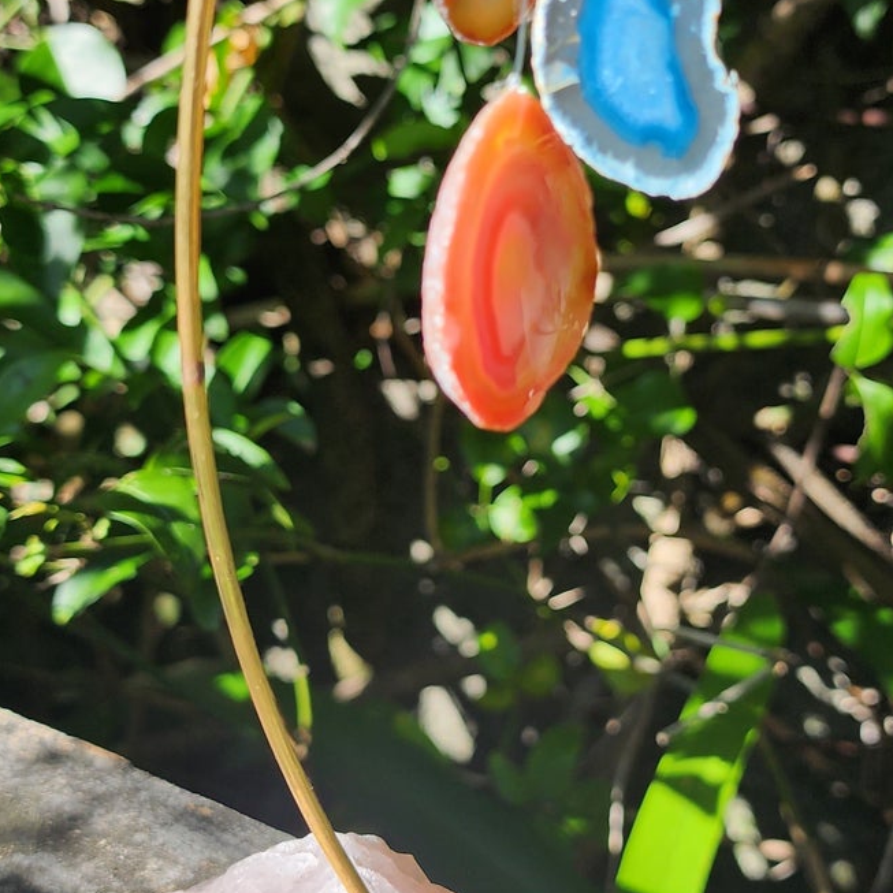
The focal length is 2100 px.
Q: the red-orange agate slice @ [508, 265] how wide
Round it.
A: 3 cm
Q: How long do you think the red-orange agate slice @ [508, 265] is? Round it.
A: 6 cm
